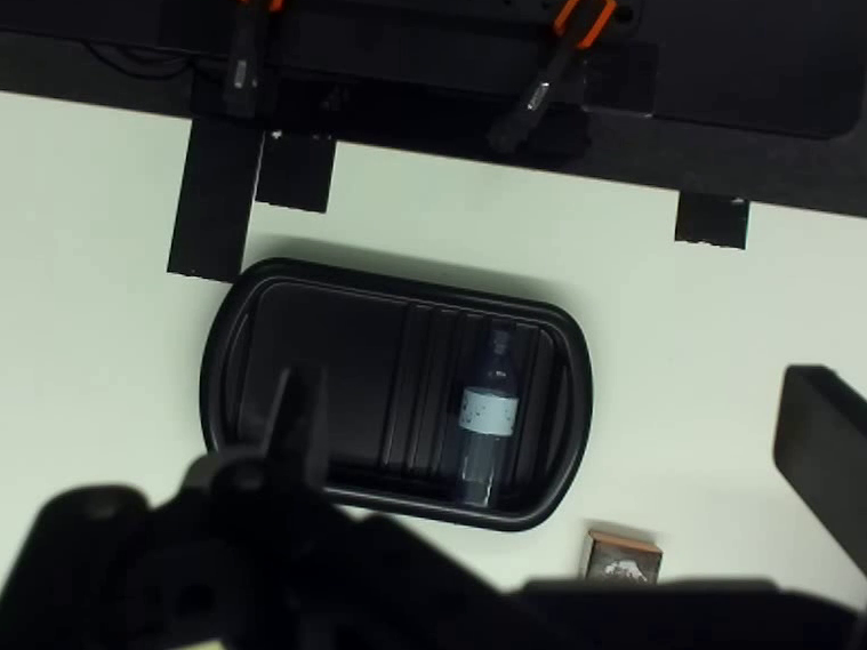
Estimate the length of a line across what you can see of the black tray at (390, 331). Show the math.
Real size ≈ 25.9 cm
Edge pixels: (204, 362), (587, 428)
Apparent size = √((587 − 204)² + (428 − 362)²) = 389 px
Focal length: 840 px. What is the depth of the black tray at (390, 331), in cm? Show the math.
Distance = focal length × real size / apparent size = 840 × 25.9 / 389 = 55.9 cm
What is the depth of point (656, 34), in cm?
57.7
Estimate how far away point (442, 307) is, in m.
0.574
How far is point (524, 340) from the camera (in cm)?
56.7
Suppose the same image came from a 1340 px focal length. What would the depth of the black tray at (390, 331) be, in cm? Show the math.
Distance = focal length × real size / apparent size = 1340 × 25.9 / 389 = 89.2 cm
